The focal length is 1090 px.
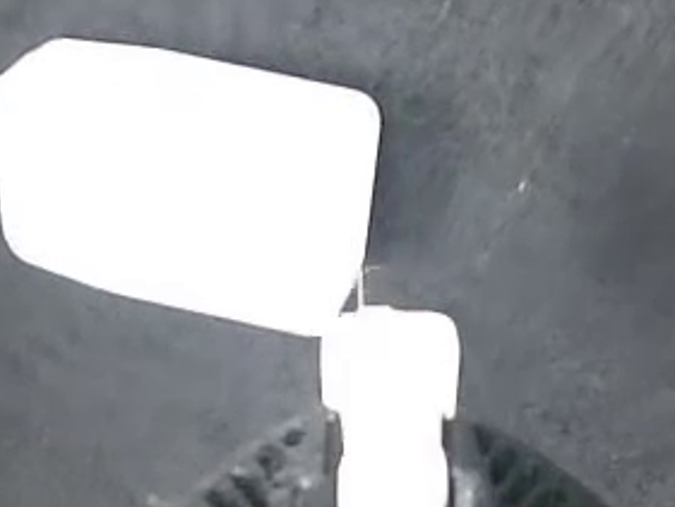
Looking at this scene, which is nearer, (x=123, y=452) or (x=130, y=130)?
(x=130, y=130)

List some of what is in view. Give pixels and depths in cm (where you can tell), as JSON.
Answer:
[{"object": "white two-prong plug", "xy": [390, 371]}, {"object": "white outlet socket", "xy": [181, 183], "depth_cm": 14.7}]

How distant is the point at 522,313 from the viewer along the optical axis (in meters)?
0.169

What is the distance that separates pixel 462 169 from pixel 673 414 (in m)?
0.056

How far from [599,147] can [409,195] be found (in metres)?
0.029

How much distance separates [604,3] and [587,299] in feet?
0.151

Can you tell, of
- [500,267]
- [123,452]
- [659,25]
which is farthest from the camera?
[123,452]

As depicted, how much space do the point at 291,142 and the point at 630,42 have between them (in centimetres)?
4.7

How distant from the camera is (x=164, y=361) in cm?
18.4

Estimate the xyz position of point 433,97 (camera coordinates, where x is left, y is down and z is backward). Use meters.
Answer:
(-0.013, -0.022, -0.153)

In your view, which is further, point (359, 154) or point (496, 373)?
point (496, 373)

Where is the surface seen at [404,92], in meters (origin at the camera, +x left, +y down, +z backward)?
(-0.009, -0.023, -0.154)

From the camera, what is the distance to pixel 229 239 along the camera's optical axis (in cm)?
14.8

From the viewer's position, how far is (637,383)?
17.2cm

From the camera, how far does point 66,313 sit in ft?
0.597

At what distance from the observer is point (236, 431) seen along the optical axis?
0.622 ft

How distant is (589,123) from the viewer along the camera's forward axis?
0.151 meters

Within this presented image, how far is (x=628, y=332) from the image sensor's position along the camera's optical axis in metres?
0.167
